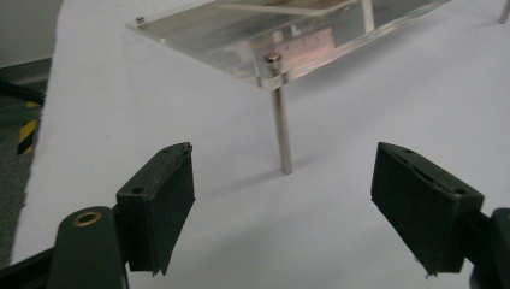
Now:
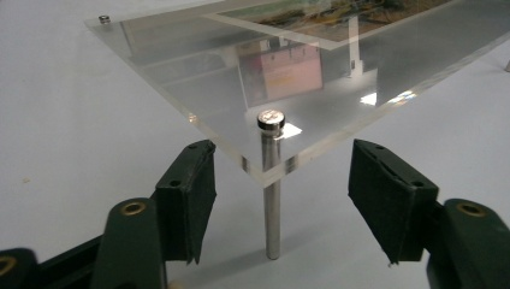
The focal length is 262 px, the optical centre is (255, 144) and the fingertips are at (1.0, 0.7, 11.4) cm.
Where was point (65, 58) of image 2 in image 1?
[115, 53]
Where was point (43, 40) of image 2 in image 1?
[96, 42]
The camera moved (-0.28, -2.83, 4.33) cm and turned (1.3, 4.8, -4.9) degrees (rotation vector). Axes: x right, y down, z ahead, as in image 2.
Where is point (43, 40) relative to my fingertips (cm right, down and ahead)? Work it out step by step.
Match in image 1: (96, 42)
Lens distortion: small
Without the rotation = (96, 42) rotated by (-1.3, -4.8, 4.9) degrees = (76, 29)
Shift in x = 76 - 43 = 33 px
Pixels from centre = 76 - 255 = -179 px
Depth = (focal length * move right - pixels from centre * move ahead) / shift = (262 * (-0.28) - (-179) * 4.33) / 33 = (-73.36 - (-775.07)) / 33 = 701.71 / 33 = 21.3 cm
Right of the camera ~ -17.4 cm
Down from the camera ~ -8.6 cm
Offset = (right, down, depth) - fingertips = (-17.4, -8.6, 21.3) - (1.0, 0.7, 11.4) = (-18.4, -9.3, 9.9) cm
Would the fingertips close on that exact spot? no
